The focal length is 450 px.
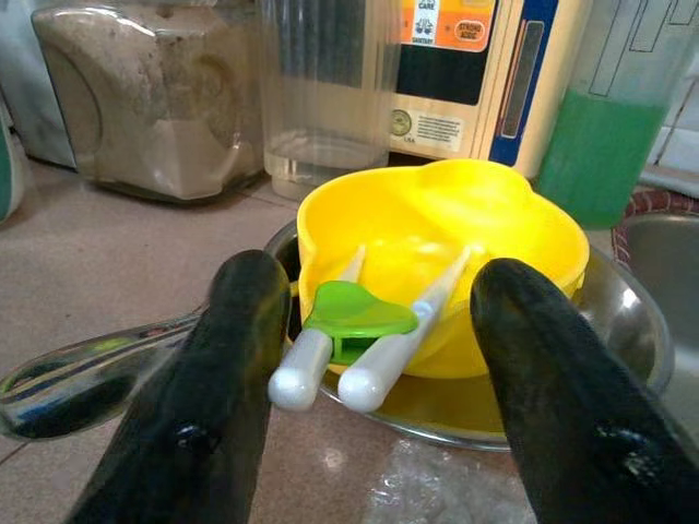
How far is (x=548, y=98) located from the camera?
272 mm

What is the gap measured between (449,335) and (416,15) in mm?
234

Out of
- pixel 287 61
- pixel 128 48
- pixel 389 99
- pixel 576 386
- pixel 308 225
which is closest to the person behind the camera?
pixel 576 386

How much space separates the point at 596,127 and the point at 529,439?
0.248m

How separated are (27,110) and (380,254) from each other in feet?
0.885

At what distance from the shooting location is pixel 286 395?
0.230 ft

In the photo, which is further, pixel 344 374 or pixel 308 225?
pixel 308 225

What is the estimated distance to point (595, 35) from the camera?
0.809ft

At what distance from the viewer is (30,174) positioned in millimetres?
313

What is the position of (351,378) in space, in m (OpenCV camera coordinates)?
(0.000, 0.019, 0.069)

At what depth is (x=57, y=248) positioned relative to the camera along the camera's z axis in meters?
0.243

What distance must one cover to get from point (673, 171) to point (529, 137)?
0.705ft

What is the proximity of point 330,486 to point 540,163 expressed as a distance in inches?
10.00

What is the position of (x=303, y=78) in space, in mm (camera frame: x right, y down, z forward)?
(-30, -113, 271)

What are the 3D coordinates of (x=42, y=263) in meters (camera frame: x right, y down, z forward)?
(-0.163, 0.001, 0.230)

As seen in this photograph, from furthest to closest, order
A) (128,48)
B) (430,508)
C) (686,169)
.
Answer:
(686,169), (128,48), (430,508)

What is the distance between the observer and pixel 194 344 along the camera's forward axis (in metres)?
0.071

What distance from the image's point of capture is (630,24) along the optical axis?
0.764 feet

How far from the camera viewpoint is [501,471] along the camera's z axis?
0.424ft

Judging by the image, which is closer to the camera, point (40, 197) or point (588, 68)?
point (588, 68)

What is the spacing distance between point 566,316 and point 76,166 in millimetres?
319

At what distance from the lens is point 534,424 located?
0.072 m

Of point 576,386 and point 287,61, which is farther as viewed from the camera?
point 287,61
